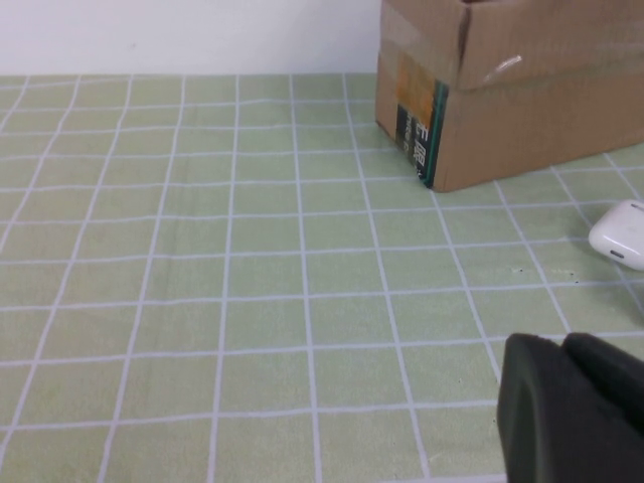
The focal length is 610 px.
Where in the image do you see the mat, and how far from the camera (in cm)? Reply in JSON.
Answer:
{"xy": [253, 303], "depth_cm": 36.3}

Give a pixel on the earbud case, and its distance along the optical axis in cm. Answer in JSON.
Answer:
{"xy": [619, 234], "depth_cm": 38.0}

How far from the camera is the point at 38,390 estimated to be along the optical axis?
31.7cm

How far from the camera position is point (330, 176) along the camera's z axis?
464 millimetres

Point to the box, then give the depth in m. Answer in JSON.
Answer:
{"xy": [503, 91], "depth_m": 0.404}

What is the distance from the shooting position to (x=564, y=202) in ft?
1.43

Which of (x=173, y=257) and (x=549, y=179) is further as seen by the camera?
(x=549, y=179)

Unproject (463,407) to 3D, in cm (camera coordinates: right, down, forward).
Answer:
(7.3, 7.6, 30.9)

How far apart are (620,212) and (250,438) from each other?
272 mm

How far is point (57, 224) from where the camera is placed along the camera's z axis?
42.2 centimetres

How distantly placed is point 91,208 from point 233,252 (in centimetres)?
11.6

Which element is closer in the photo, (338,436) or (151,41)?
(338,436)

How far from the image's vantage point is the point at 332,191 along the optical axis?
0.45m

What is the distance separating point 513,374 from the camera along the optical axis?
10.6 cm

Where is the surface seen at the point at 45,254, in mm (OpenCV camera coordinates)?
(-177, -1, 400)

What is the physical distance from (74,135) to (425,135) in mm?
289

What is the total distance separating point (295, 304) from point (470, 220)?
142mm

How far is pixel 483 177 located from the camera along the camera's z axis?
45.1 centimetres

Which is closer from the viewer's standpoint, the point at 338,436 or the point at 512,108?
the point at 338,436

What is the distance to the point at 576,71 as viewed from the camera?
0.42 meters
